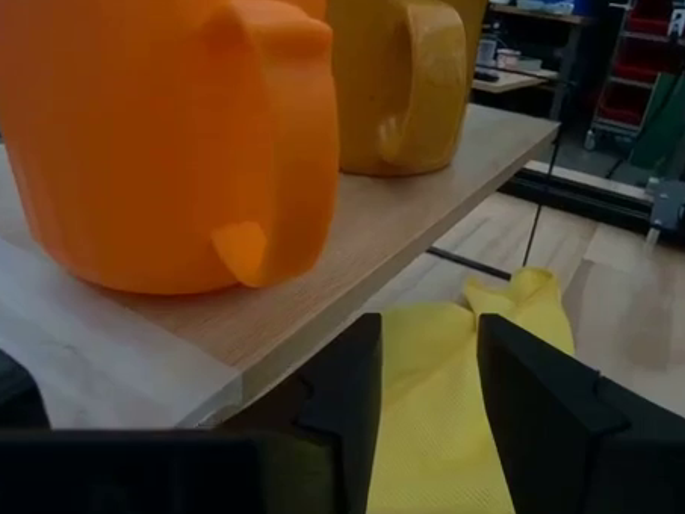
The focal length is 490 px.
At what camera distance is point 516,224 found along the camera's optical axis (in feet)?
1.860

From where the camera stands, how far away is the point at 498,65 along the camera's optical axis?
200.6cm

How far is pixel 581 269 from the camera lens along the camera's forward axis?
47.7 cm

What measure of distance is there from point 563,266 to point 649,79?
336.2 centimetres

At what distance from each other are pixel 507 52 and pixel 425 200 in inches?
91.90

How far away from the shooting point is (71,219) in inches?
5.02

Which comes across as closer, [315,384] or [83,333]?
[315,384]

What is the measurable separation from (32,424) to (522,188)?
64.1cm

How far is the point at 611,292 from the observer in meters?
0.441

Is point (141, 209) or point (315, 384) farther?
point (141, 209)

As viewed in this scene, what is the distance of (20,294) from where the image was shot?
0.145 meters

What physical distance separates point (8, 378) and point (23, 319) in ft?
0.232

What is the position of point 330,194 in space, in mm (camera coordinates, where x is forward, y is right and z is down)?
(99, -2, -13)

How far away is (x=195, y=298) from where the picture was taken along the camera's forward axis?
149 mm

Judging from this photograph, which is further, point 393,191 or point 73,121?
point 393,191

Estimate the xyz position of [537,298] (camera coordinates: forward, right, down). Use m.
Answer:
(0.349, 0.145, 0.031)

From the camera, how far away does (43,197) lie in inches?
5.03
